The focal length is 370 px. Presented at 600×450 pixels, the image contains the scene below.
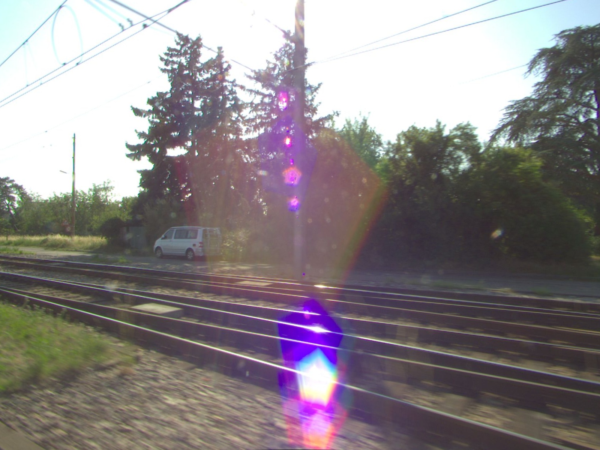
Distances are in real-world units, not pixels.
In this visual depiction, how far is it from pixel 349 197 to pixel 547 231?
8635 mm

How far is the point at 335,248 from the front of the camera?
1961cm

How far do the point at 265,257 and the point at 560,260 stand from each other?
540 inches

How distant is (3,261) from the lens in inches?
760

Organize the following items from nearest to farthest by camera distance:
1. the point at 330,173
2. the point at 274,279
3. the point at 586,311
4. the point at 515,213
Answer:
the point at 586,311 → the point at 274,279 → the point at 515,213 → the point at 330,173

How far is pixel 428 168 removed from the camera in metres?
16.0

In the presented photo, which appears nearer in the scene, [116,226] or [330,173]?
[330,173]

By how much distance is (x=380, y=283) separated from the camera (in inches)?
425

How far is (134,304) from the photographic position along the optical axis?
8.21m

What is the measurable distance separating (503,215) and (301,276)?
864 centimetres

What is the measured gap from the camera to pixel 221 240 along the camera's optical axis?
22.4m

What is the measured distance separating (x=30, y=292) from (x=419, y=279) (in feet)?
38.7

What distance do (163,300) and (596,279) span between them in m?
13.9

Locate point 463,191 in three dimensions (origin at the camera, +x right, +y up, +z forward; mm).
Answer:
(6359, 1238, 14438)

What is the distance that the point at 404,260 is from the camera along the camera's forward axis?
17404 mm

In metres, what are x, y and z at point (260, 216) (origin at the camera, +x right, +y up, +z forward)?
(-4.08, 0.83, 38.07)

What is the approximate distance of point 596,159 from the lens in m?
22.0

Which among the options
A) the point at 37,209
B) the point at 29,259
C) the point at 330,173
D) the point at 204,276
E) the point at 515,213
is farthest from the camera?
the point at 37,209

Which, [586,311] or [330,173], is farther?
[330,173]

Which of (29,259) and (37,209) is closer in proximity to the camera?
(29,259)

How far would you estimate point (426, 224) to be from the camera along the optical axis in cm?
1615

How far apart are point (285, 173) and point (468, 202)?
35.9 feet

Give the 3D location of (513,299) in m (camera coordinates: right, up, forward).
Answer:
(4.52, -1.52, 7.84)
